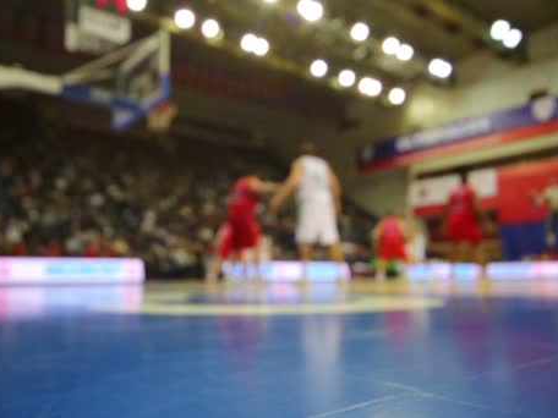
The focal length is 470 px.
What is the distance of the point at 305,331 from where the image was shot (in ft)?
5.89

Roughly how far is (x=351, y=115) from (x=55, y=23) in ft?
37.5

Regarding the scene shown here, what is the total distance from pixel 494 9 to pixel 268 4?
18.5 ft

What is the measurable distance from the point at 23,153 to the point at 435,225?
46.4 feet

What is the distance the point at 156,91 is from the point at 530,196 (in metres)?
11.4

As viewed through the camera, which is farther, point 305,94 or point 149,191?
point 305,94

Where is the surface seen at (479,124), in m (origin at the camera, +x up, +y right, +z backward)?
(2.39, 5.61, -13.20)

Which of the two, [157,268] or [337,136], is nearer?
[157,268]

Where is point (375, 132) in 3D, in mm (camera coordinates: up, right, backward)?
(2999, 3759, -18341)

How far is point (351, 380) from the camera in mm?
992

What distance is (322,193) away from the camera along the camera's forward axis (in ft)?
18.4

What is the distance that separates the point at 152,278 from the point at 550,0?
11683 mm

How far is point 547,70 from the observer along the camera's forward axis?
44.9 feet

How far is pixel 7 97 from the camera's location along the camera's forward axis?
1495 centimetres

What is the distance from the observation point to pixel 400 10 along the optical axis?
12.2 m

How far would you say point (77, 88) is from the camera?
811 centimetres

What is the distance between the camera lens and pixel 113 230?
39.2 ft

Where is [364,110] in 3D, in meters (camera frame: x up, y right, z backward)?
(3.95, 3.40, -18.72)

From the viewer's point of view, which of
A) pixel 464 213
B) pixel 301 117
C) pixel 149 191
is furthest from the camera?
pixel 301 117

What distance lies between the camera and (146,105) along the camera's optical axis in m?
8.31

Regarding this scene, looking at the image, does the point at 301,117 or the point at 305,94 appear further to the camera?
the point at 301,117

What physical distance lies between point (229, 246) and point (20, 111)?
12.1 m

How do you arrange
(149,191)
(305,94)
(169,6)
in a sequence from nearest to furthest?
(169,6)
(149,191)
(305,94)
